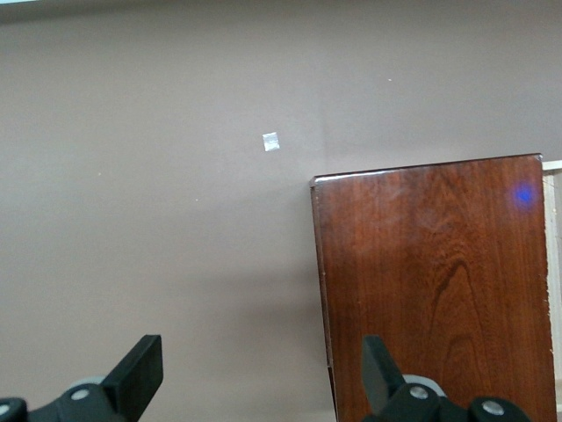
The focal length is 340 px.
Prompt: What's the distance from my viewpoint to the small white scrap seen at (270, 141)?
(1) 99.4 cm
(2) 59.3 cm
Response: 2

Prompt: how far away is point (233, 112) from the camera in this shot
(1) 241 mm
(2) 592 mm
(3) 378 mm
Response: 2

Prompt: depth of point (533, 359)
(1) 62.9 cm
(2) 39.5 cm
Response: 2

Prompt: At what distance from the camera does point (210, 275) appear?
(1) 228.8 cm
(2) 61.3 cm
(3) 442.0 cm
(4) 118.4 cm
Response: 2

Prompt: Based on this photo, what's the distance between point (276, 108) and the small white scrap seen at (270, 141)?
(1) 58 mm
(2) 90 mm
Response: 1

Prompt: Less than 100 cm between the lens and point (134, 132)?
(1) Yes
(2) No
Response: 1

